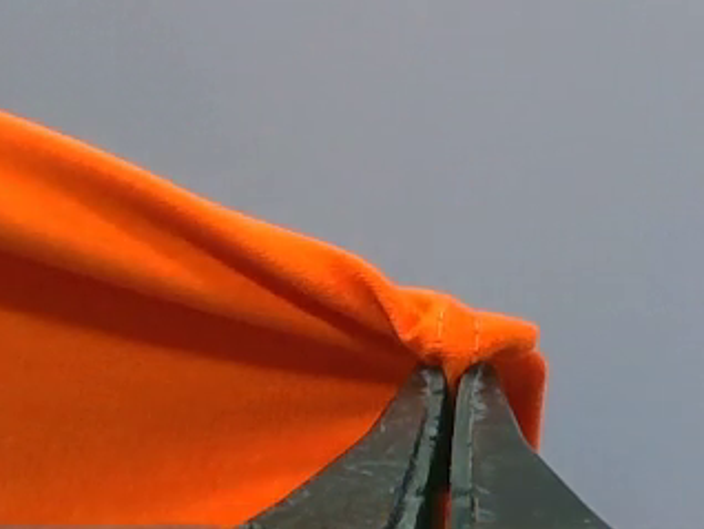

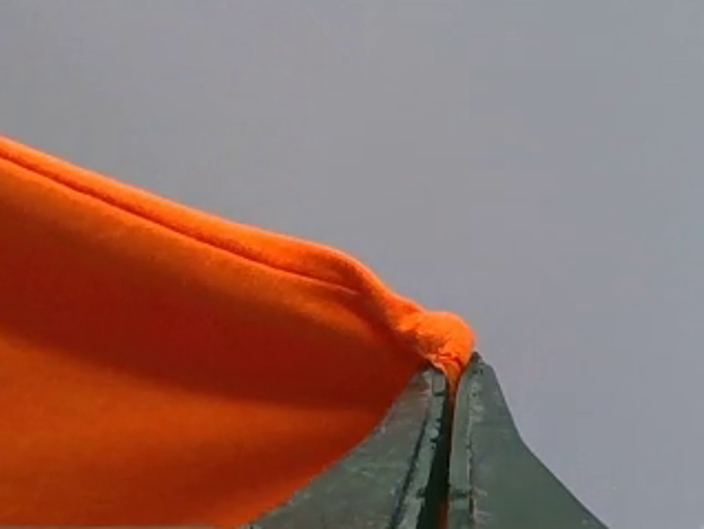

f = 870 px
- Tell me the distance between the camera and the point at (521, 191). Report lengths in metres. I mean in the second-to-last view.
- 0.713 m
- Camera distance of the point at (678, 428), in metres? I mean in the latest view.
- 0.803 m
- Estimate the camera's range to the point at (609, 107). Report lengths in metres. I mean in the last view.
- 0.762 m
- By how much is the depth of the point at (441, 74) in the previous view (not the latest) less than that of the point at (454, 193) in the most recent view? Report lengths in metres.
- 0.119 m
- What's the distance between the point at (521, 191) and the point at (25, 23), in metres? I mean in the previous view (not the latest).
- 0.463 m
